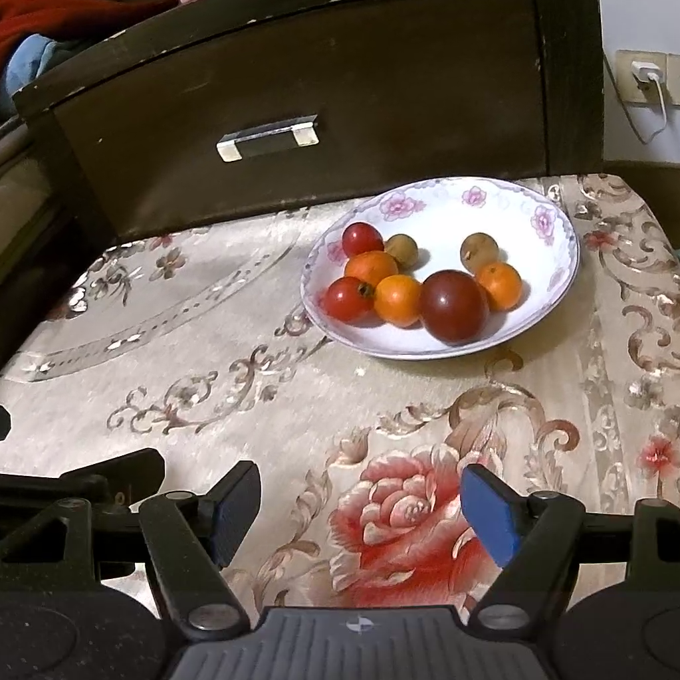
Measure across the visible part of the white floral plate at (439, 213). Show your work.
Physical size: about 17.9 cm
Edges: (301, 285), (578, 251)
Size in the image = sqrt((578 - 301)^2 + (285 - 251)^2) = 279 px
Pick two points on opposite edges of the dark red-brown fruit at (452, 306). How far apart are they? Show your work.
Physical size: about 3.8 cm
Edges: (420, 306), (488, 306)
Size in the image = 488 - 420 = 68 px
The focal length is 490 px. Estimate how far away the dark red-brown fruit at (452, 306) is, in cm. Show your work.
Distance from the camera = focal length * physical size / size in the image = 490 * 3.8 / 68 = 27.4 cm
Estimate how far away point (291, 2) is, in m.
0.295
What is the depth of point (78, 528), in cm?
7.1
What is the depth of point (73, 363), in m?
0.390
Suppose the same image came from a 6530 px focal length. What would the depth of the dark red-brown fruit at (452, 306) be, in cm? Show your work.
Distance from the camera = focal length * physical size / size in the image = 6530 * 3.8 / 68 = 364.9 cm
